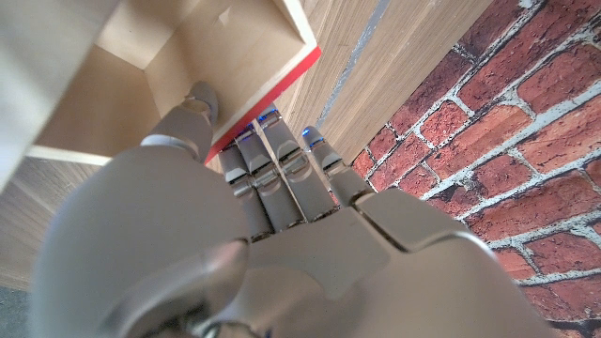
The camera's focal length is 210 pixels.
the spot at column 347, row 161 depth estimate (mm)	651
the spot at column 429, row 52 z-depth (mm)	370
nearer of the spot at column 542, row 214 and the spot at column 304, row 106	spot at column 304, row 106
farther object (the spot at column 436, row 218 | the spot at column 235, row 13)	spot at column 235, row 13
